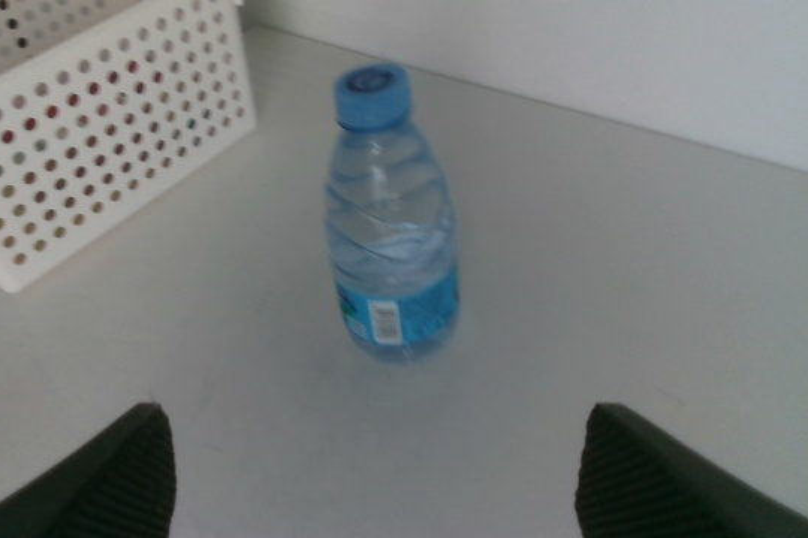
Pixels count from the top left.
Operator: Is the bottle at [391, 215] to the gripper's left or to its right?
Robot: right
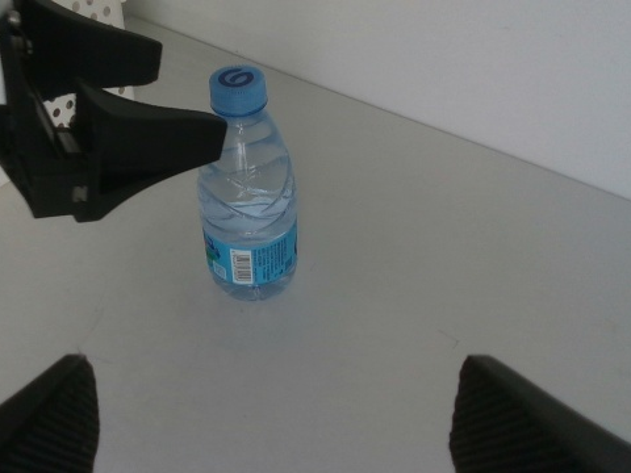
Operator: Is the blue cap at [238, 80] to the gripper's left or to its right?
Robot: left
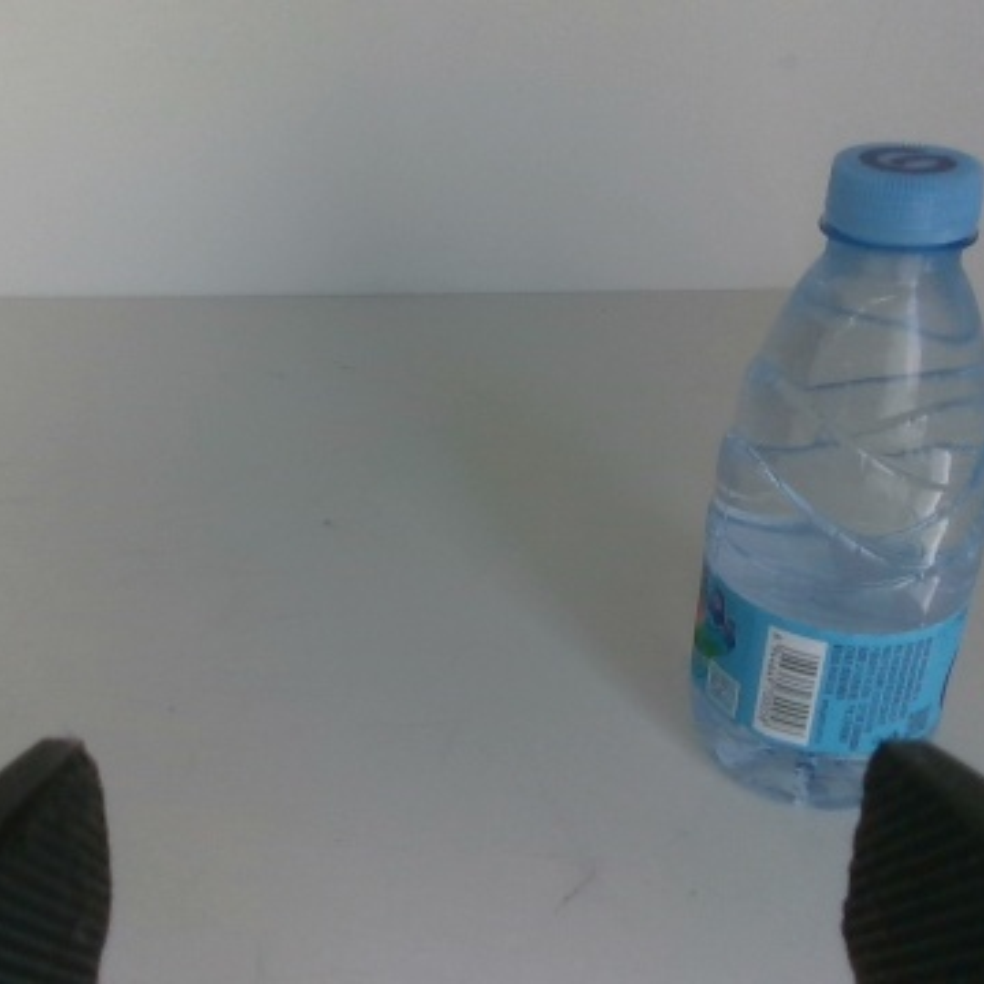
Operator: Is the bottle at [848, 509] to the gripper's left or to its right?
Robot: right
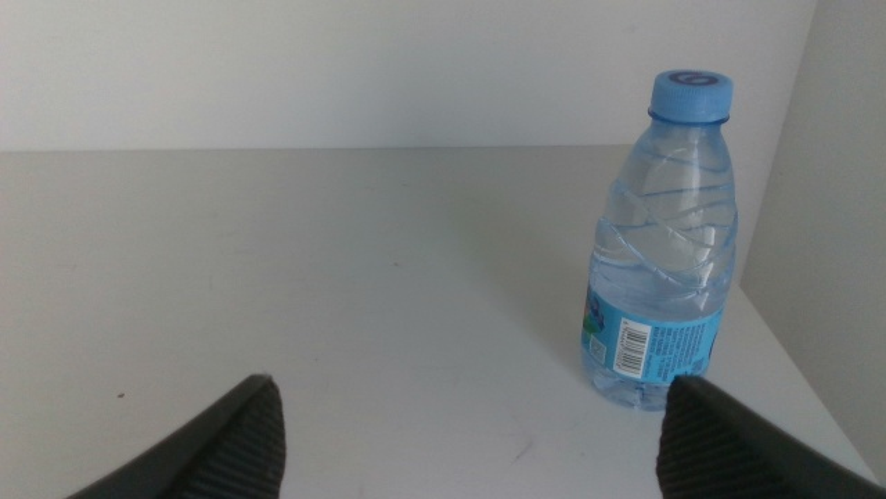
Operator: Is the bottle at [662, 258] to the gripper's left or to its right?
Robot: right
